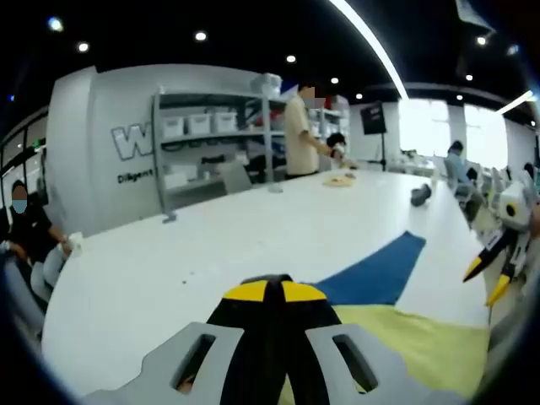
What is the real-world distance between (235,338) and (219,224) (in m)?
0.801

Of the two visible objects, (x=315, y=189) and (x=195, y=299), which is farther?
(x=315, y=189)

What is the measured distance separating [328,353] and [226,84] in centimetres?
294.4

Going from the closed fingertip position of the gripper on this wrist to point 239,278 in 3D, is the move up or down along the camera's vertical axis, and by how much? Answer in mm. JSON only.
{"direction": "down", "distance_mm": 147}

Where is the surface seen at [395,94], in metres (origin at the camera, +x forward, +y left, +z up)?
(2.966, -2.895, 2.589)

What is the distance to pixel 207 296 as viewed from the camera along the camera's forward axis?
378 millimetres

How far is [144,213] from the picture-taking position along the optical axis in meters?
1.890

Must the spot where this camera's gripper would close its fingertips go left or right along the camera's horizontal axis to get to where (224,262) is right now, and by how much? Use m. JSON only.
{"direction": "left", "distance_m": 0.151}

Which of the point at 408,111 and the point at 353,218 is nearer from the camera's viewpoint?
the point at 353,218

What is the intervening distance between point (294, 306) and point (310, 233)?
1.758 ft

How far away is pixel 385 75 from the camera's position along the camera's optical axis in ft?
9.402

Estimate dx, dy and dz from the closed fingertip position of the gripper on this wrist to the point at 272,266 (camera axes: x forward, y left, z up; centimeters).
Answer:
(34.2, 0.2, -12.1)

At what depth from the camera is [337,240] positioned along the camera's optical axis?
521 mm

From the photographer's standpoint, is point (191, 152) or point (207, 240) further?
point (191, 152)

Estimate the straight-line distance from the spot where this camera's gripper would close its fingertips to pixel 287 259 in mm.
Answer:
378

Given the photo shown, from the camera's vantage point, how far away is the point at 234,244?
0.617 metres

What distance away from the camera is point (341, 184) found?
111.0cm

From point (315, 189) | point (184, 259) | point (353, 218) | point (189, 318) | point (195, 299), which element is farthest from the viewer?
point (315, 189)

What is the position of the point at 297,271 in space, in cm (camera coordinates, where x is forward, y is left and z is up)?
(42.8, -5.9, -17.3)

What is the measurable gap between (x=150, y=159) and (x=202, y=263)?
2.038 metres

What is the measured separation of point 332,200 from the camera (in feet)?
2.837

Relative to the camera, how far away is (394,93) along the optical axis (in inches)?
116.11

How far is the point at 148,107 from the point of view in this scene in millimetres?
1696

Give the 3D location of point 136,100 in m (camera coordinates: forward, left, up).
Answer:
(1.568, 1.832, 1.355)

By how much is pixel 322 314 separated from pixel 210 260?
53.7 cm

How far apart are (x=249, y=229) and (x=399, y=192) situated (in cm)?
77.4

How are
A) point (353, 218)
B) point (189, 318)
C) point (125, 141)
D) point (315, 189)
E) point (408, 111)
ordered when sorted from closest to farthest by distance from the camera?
point (189, 318)
point (353, 218)
point (315, 189)
point (125, 141)
point (408, 111)
